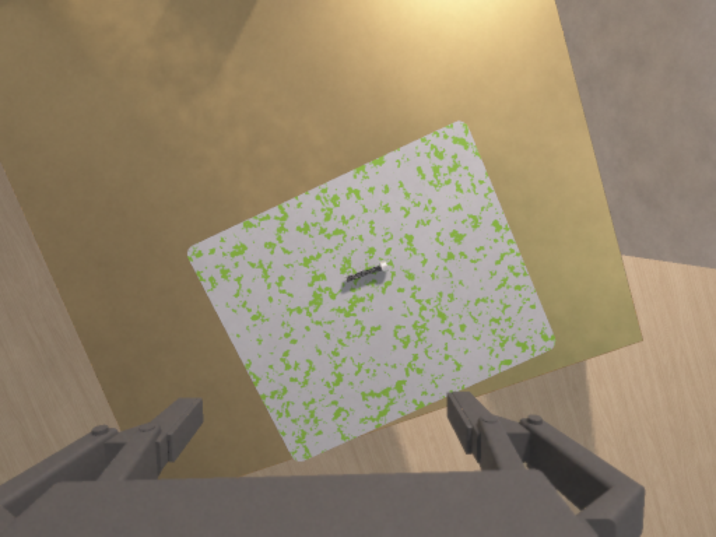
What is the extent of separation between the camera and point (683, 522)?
121.8 centimetres

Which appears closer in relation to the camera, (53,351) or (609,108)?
(609,108)

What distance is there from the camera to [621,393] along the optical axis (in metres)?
1.16

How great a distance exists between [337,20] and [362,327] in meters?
0.33

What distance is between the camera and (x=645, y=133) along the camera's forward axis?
2.298 feet

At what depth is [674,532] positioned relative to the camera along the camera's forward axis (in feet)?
4.01

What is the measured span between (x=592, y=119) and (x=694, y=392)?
0.86 metres

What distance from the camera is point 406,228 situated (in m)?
0.47

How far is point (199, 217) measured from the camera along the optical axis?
46.6 cm

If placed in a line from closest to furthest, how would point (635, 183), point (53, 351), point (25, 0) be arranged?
1. point (25, 0)
2. point (635, 183)
3. point (53, 351)

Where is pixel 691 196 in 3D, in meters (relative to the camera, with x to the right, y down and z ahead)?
(0.512, -0.111, 0.652)

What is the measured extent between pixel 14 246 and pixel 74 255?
81.7 cm

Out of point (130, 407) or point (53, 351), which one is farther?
point (53, 351)

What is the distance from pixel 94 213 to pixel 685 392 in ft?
4.72

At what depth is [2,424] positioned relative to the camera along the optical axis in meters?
1.12

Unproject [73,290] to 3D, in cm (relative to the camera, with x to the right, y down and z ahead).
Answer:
(-31.7, 2.4, 47.2)

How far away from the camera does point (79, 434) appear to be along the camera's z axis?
1.14 m
